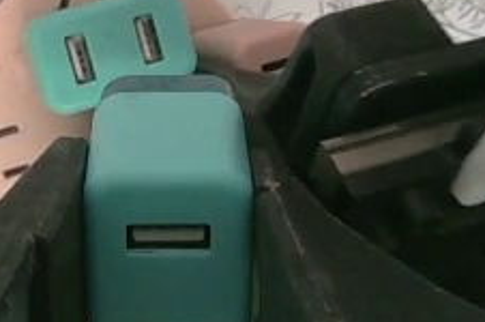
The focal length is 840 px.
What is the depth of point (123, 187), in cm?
12.5
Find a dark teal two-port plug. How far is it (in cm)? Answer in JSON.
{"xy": [166, 237], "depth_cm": 12.7}
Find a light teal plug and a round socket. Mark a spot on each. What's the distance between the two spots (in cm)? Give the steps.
Light teal plug: at (110, 50), depth ≈ 21.4 cm
Round socket: at (9, 108), depth ≈ 25.6 cm
Offset across the image ≈ 3.8 cm
Depth offset = 25.6 - 21.4 = 4.2 cm
Straight-line distance = sqrt(offset across the image^2 + depth offset^2) = sqrt(3.8^2 + 4.2^2) = 5.7 cm
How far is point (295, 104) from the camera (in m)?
0.149
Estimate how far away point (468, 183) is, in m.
0.127
